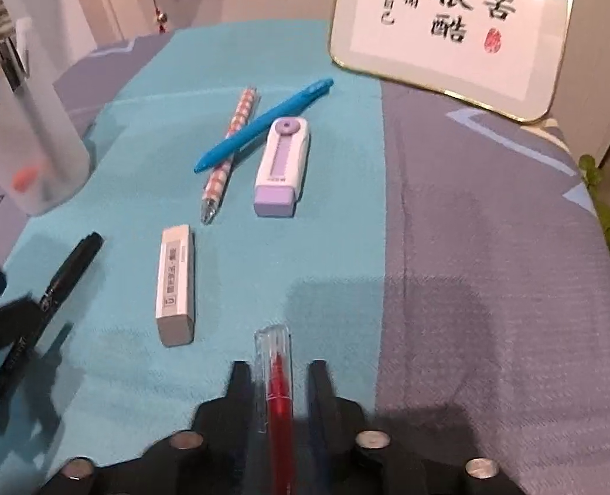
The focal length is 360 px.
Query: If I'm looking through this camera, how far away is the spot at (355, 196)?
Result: roughly 199 millimeters
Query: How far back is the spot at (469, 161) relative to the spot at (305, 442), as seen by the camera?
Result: roughly 87 millimeters
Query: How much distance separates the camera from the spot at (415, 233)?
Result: roughly 182 millimeters
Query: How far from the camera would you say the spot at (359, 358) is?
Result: roughly 145 millimeters
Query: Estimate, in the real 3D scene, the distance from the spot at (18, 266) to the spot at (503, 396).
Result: roughly 291 millimeters
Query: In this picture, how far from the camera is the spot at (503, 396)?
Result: roughly 129 millimeters
